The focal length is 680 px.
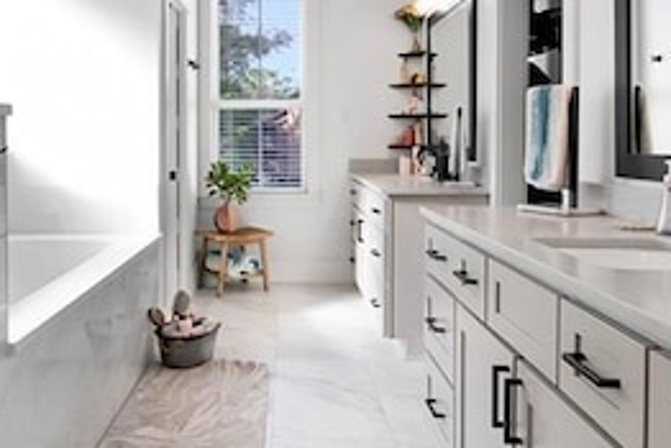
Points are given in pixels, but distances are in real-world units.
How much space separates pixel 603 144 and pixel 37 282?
2648 millimetres

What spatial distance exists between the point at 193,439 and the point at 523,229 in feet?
4.80

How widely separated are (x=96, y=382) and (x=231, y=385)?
79 cm

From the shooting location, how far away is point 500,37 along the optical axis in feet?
11.2

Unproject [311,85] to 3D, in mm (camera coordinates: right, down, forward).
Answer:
(-217, -1098, 5279)

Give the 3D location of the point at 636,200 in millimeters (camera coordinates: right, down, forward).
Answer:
(880, -83, 2175)

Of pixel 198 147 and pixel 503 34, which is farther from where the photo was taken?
pixel 198 147

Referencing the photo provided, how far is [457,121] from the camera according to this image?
14.3 feet

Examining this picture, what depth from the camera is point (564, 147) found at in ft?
8.00

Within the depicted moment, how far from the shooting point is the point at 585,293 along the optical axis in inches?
46.3

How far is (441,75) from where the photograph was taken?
471cm

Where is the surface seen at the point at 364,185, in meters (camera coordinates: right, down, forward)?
(0.16, -0.27, 4.50)

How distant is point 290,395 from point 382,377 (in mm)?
503

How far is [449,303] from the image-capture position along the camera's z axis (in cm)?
222

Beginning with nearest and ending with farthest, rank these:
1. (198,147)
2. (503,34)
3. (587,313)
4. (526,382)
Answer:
1. (587,313)
2. (526,382)
3. (503,34)
4. (198,147)

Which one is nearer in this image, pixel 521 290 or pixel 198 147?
pixel 521 290

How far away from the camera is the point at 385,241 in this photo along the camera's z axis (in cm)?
373

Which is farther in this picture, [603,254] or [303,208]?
[303,208]

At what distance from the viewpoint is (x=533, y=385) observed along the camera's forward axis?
149 cm

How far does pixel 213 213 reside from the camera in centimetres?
525

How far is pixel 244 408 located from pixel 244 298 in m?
1.99

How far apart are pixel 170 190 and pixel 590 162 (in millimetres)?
2539

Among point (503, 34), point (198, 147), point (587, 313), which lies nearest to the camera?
point (587, 313)
